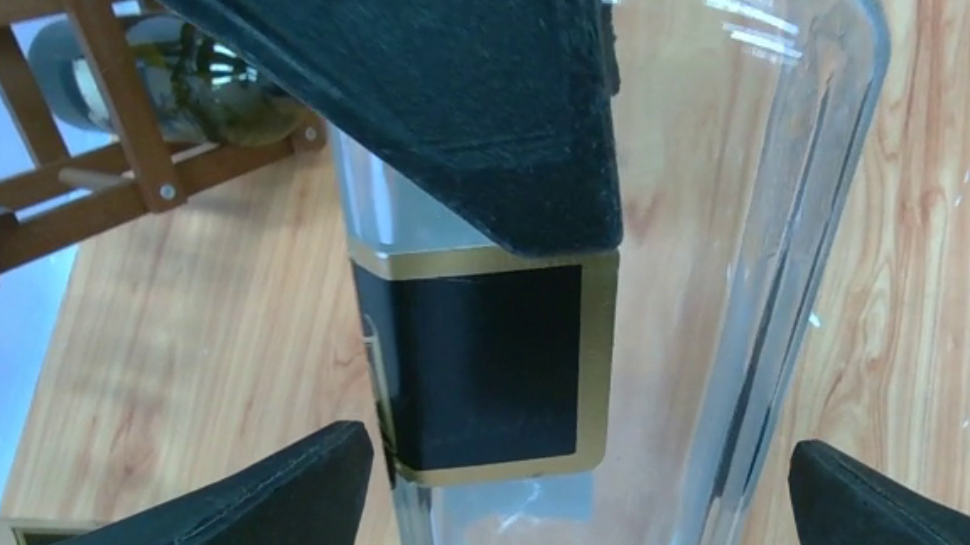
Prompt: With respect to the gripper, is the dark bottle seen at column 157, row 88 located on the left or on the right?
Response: left

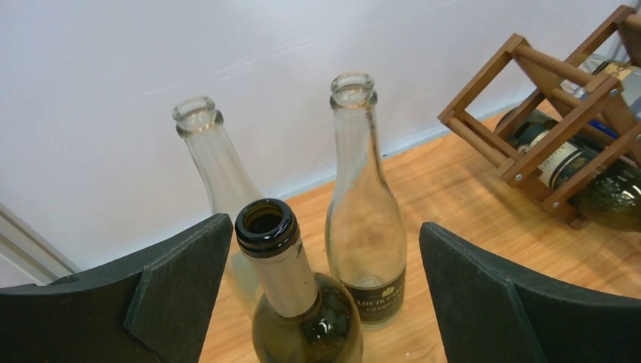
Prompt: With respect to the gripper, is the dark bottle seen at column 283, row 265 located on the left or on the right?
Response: left

